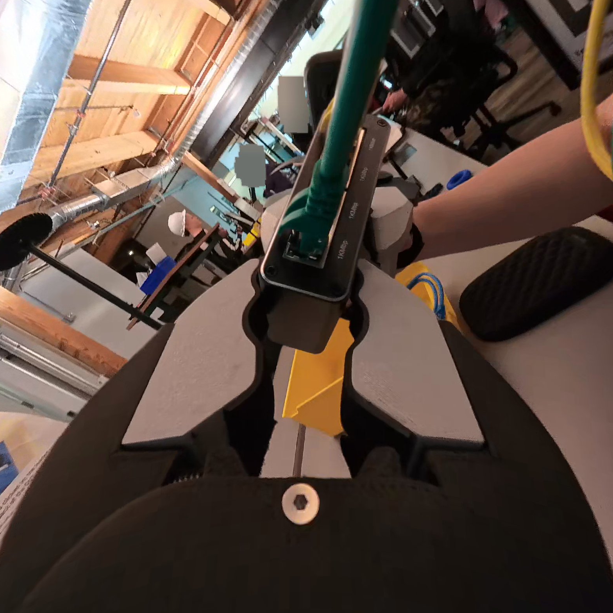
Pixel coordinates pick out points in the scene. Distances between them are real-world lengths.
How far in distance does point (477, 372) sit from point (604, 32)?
2.638ft

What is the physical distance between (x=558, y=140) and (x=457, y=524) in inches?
13.42

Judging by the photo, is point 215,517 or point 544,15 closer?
point 215,517

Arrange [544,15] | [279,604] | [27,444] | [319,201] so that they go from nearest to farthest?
[279,604]
[319,201]
[27,444]
[544,15]

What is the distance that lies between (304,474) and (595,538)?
1.862 ft

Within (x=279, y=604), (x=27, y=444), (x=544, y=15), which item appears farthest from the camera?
(x=544, y=15)

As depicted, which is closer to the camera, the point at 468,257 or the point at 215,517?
the point at 215,517

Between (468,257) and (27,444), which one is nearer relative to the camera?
(27,444)

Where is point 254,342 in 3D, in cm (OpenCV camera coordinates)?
(-1.4, 0.9, 8.7)

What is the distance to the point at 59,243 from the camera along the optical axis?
4785 mm

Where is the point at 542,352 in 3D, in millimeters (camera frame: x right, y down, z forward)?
(268, 50, 358)

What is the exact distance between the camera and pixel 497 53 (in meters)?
1.568

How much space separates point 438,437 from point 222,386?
4.8 cm

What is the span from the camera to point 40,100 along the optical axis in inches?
83.44

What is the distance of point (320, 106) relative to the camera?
219 mm

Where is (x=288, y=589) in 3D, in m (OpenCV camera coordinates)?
(-0.002, 0.037, 0.045)

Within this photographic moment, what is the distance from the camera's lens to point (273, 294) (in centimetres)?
10.3

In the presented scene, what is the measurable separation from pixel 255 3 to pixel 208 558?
6568 mm

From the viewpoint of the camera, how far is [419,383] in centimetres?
7.5

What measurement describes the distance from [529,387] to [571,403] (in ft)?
0.137

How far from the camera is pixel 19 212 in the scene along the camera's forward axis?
378.4cm

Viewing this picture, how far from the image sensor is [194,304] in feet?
0.331

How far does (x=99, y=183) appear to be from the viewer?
14.832 feet
